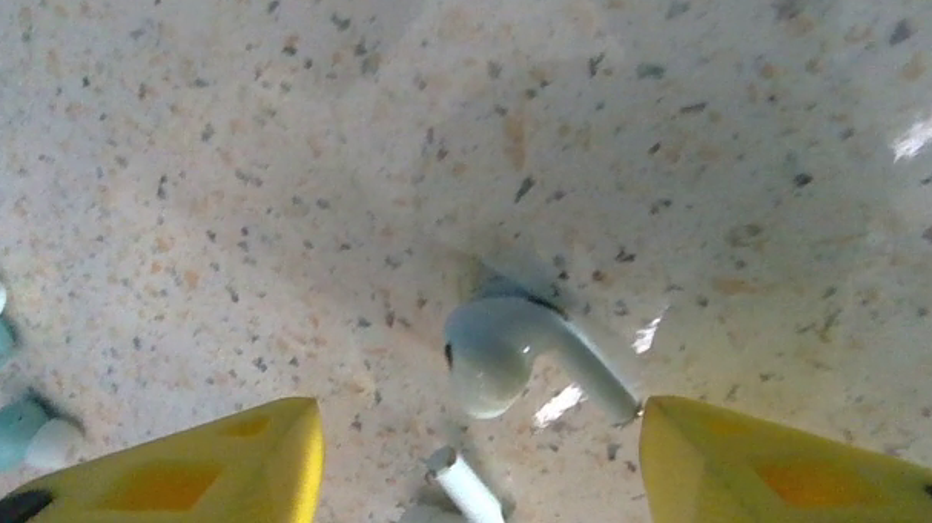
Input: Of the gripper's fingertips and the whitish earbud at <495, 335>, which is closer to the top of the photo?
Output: The whitish earbud at <495, 335> is closer to the top edge than the gripper's fingertips.
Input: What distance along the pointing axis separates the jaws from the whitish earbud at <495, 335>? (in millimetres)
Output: 6 millimetres along the approach axis.
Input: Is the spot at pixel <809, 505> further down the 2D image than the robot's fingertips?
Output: Yes.
